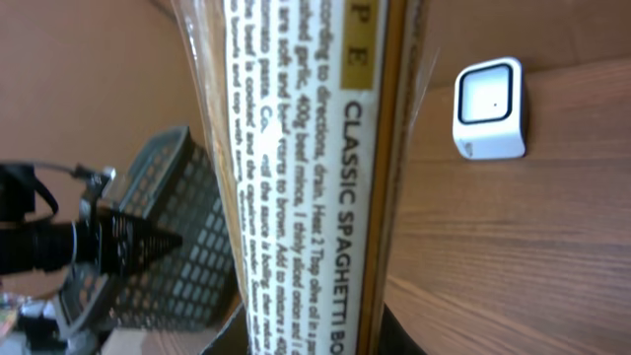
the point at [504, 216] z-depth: 17.1 in
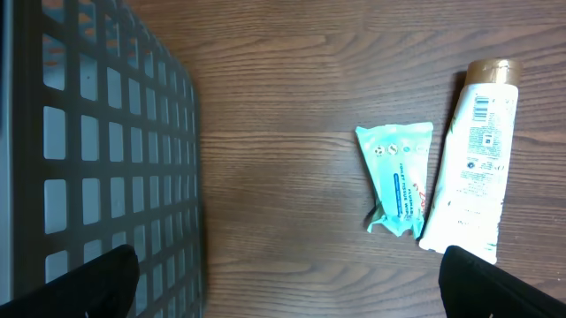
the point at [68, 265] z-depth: 5.6 in
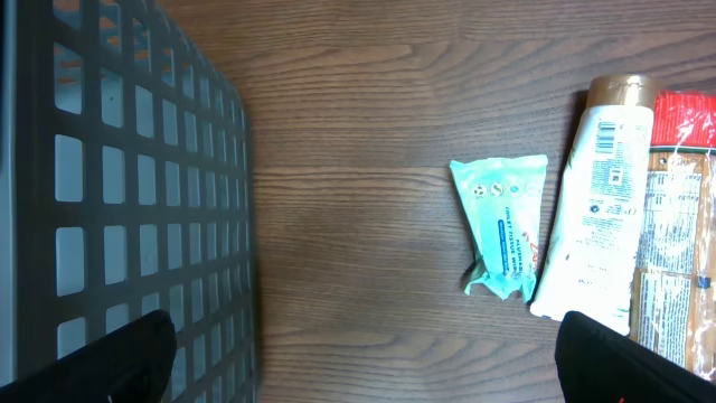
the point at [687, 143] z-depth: 11.3 in
